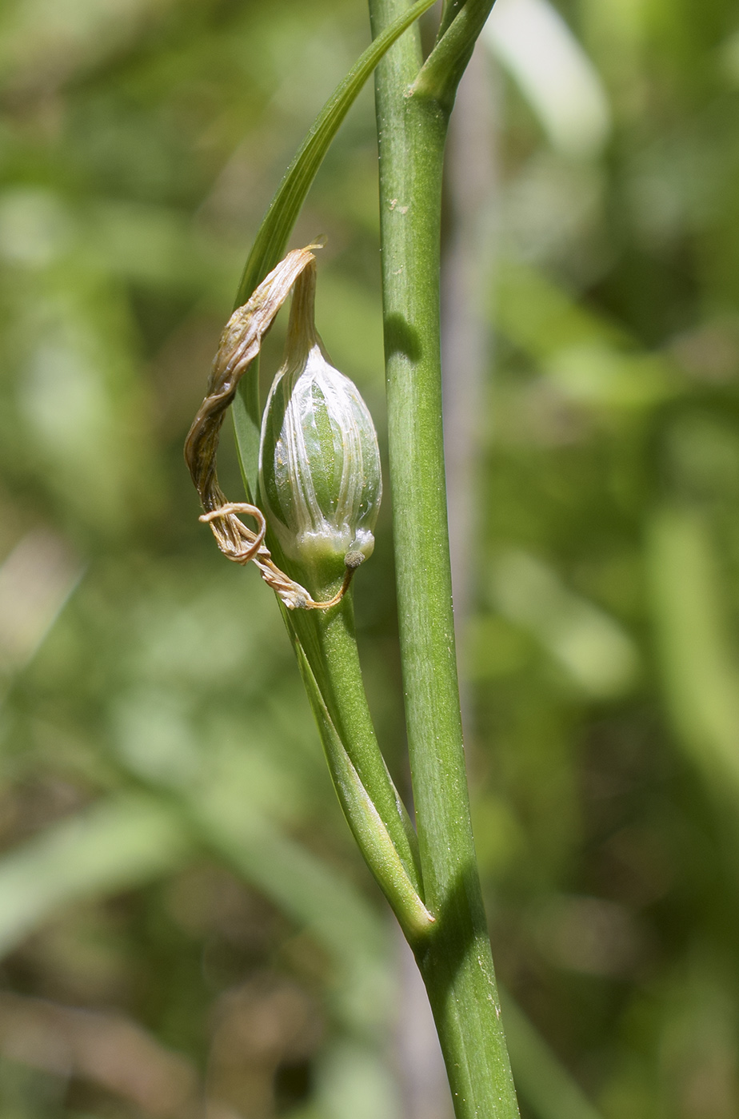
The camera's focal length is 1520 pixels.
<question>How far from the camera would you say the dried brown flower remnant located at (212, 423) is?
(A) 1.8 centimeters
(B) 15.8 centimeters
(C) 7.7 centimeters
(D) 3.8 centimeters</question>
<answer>(C)</answer>
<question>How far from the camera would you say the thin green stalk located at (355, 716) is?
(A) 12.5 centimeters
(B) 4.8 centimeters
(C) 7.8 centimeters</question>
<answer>(C)</answer>
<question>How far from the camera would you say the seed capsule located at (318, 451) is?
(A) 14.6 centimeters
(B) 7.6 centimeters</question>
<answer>(B)</answer>
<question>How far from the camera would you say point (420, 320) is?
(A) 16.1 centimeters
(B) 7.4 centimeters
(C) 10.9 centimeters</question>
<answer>(B)</answer>
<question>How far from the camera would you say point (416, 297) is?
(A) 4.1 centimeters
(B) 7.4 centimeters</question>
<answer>(B)</answer>
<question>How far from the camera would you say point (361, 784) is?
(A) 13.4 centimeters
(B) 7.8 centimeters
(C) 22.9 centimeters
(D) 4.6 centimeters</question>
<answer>(B)</answer>
